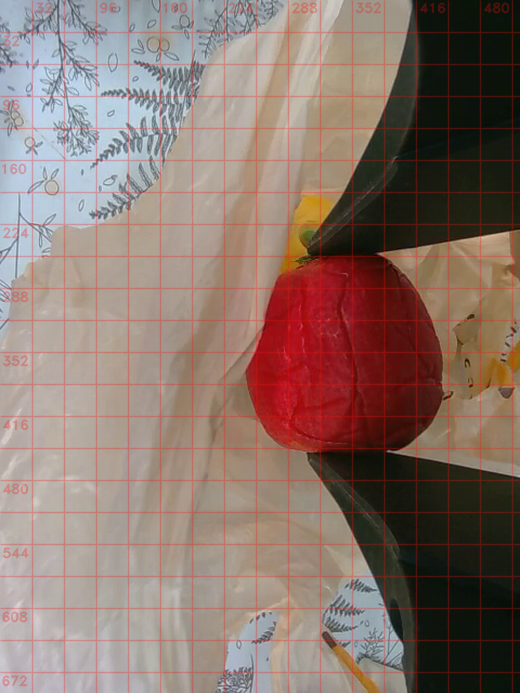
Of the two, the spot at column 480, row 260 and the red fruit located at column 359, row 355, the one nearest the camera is the red fruit located at column 359, row 355.
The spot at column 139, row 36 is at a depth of 0.251 m.
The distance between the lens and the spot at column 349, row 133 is 0.201 m.
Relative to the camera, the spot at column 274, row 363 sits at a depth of 0.132 m.
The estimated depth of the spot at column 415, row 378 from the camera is 0.122 m.
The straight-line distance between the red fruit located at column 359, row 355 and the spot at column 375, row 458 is 0.031 m.
